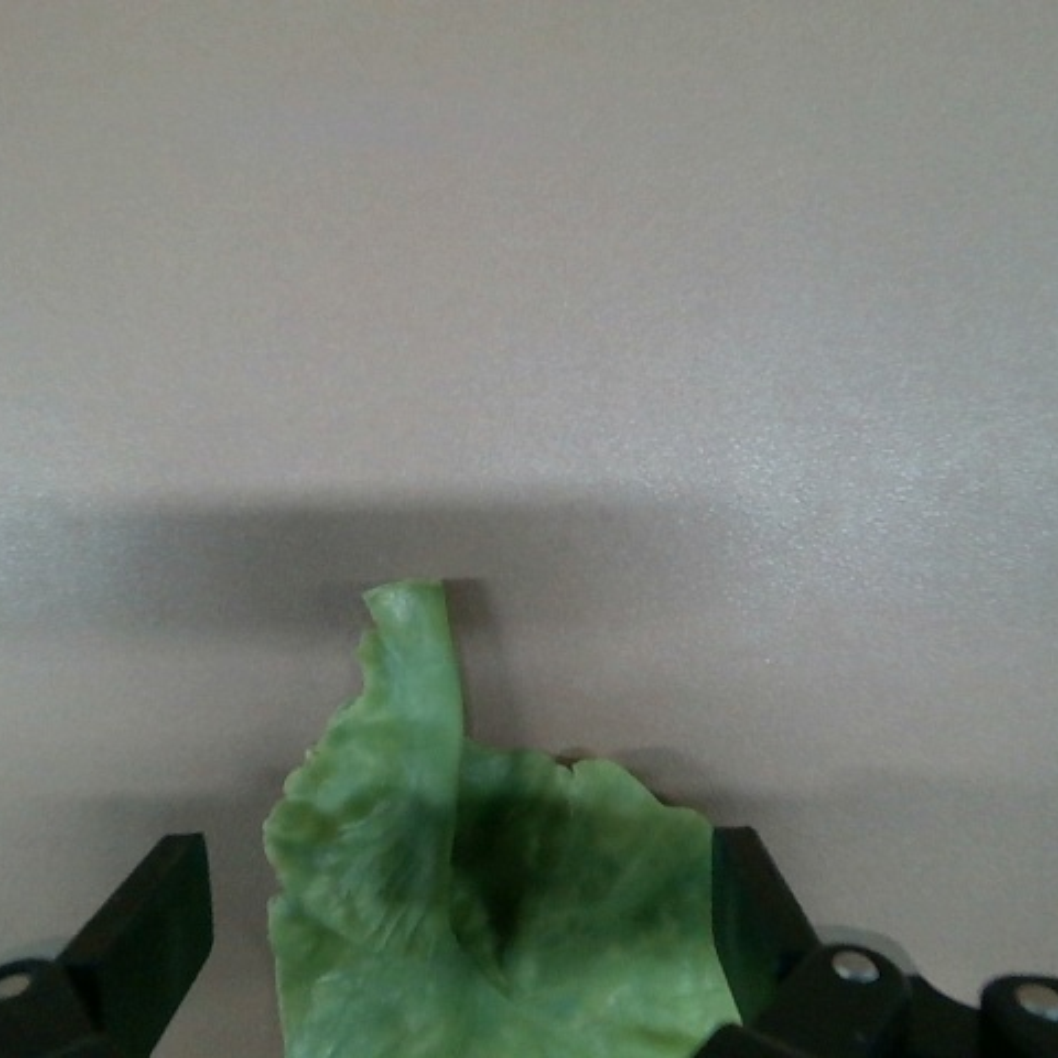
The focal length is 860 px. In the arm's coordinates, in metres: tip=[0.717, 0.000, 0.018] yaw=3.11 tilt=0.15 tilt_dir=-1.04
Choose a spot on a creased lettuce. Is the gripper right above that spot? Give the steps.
Creased lettuce: pixel (514, 904)
Where the gripper would land: (475, 810)
Gap right in the image ≈ 0.009 m
Gap up in the image ≈ -0.019 m
Image right, in the arm's axes = (cos(yaw), sin(yaw)) = (cos(3.11), sin(3.11)) = (-1.000, 0.032)
Image up, in the arm's axes = (-sin(yaw), cos(yaw)) = (-0.032, -1.000)
Move = gap right × image right + gap up × image up = 0.009 × (-1.000, 0.032) + (-0.019) × (-0.032, -1.000) = (-0.008, 0.019) m
Target = tip + move = (0.717, 0.000) + (-0.008, 0.019) = (0.709, 0.019) m
Length of the move = √((-0.008)² + 0.019²) = 0.021 m
Lined up (within 0.02 m)? 0.021 ≥ 0.02, so no
